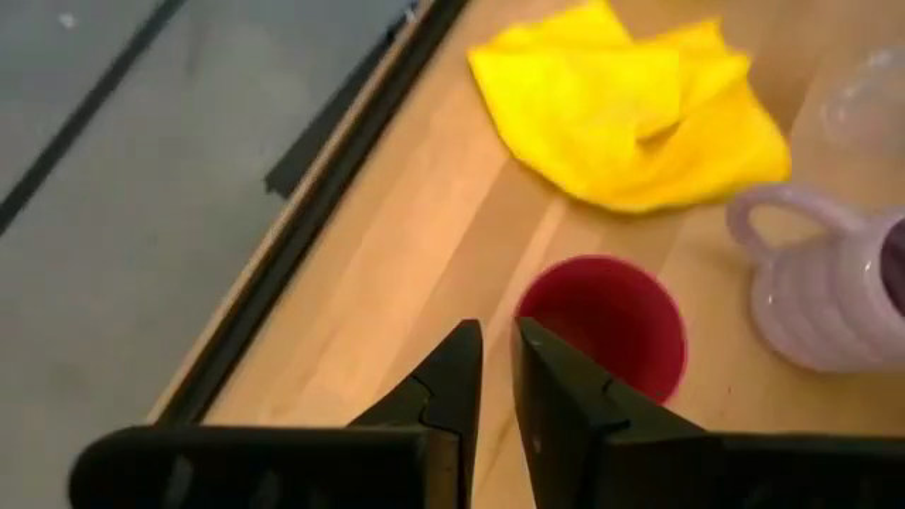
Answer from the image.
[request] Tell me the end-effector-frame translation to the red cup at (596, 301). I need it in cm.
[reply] 6.2 cm to the right, then 4.7 cm down, then 12.0 cm forward
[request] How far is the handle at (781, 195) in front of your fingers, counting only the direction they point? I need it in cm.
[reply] roughly 15.8 cm
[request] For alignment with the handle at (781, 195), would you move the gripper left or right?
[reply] right
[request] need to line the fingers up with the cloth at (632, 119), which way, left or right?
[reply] right
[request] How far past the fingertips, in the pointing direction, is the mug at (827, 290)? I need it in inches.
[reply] roughly 5.3 in
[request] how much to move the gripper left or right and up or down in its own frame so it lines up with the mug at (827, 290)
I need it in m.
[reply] 0.196 m to the right, then 0.047 m down
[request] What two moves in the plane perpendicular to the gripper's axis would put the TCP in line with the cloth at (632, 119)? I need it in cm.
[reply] 11.1 cm to the right, then 3.8 cm up
